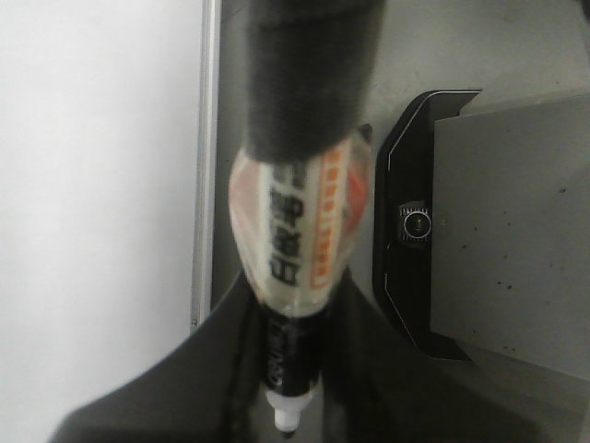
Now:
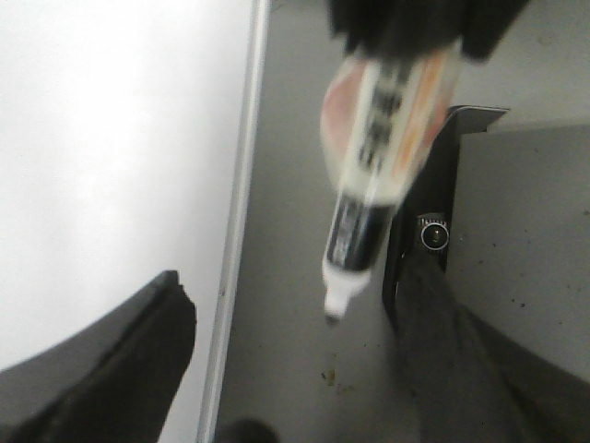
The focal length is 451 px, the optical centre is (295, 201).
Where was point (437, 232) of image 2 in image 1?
[419, 220]
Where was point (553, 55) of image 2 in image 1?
[519, 32]
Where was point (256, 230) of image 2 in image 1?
hidden
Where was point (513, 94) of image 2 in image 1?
[483, 74]
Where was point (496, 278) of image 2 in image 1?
[480, 262]
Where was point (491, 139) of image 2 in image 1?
[464, 124]
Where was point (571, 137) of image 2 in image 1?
[541, 115]
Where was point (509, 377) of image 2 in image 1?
on the gripper
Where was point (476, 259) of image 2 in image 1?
[459, 245]
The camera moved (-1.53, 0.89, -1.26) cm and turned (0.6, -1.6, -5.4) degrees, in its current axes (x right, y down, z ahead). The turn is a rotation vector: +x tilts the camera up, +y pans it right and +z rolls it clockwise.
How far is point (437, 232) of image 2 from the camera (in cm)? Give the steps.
In image 1: (419, 220)
Lens distortion: small
Without the rotation = (419, 220) rotated by (-0.6, 1.6, 5.4) degrees = (430, 237)
Shift in x = 430 - 437 = -7 px, too small to triangulate
Depth ≈ 84.9 cm
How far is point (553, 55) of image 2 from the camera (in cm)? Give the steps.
In image 1: (519, 32)
Lens distortion: small
Without the rotation = (519, 32) rotated by (-0.6, 1.6, 5.4) degrees = (549, 58)
Shift in x = 549 - 553 = -4 px, too small to triangulate
Depth ≈ 102.5 cm
